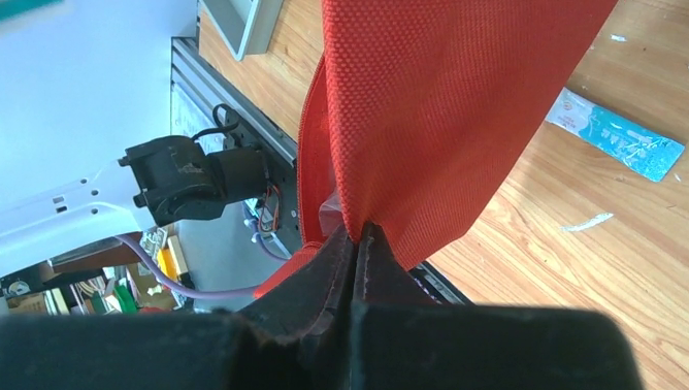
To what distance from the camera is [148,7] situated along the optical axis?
65.0 cm

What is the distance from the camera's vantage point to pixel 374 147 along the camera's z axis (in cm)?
11.7

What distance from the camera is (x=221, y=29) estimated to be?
1.623ft

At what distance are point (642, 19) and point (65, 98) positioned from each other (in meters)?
0.72

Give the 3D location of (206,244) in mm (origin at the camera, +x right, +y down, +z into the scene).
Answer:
(-240, 85, 797)

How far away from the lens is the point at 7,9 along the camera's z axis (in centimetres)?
55.7

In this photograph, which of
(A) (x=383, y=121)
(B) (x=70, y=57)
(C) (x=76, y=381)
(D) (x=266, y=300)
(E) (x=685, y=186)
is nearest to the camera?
(C) (x=76, y=381)

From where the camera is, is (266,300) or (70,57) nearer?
(266,300)

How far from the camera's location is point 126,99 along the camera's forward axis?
71.8 cm

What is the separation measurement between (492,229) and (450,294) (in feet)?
0.30

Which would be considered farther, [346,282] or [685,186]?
[685,186]

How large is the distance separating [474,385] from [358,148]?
0.09 m

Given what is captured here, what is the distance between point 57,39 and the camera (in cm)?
60.8

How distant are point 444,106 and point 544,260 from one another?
0.653ft

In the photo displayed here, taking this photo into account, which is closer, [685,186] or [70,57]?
[685,186]

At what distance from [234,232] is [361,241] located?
588mm

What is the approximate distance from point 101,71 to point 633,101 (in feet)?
2.27

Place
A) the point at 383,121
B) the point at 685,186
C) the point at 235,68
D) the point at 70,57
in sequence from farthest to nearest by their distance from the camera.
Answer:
1. the point at 70,57
2. the point at 235,68
3. the point at 685,186
4. the point at 383,121

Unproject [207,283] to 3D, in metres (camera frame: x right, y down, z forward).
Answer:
(-0.251, 0.162, 0.839)

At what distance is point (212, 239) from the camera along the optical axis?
76.8 centimetres

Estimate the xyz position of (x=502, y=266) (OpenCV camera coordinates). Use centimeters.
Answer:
(11.4, 5.1, 31.4)

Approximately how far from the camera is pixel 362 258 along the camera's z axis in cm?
10.8

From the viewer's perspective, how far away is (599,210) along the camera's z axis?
25.0 cm
